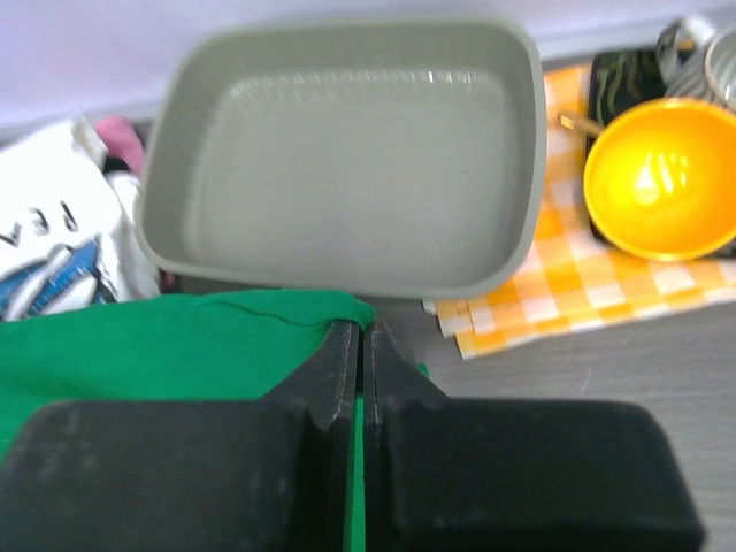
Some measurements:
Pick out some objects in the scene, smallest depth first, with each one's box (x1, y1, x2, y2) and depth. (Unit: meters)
yellow bowl: [584, 99, 736, 261], 0.332 m
orange checkered cloth: [424, 67, 736, 359], 0.365 m
wooden spoon: [558, 110, 605, 138], 0.386 m
black tray: [588, 48, 736, 259], 0.387 m
white plastic bag: [0, 118, 159, 321], 0.400 m
gray plastic bin: [137, 17, 546, 298], 0.432 m
pink cloth: [94, 116, 145, 176], 0.469 m

